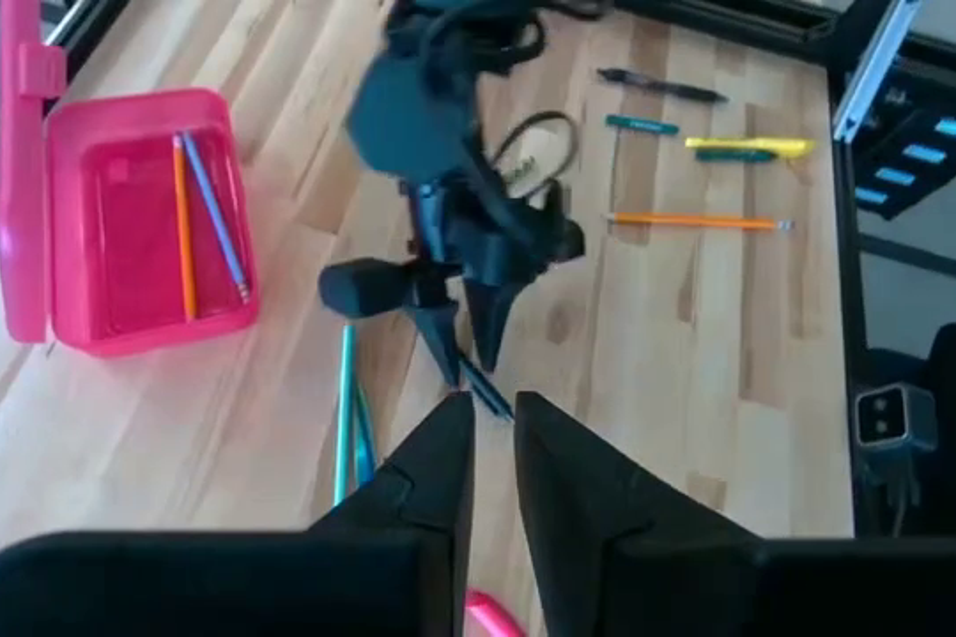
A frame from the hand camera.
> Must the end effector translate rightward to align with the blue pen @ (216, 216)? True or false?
False
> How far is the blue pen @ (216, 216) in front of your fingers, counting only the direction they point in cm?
37.6
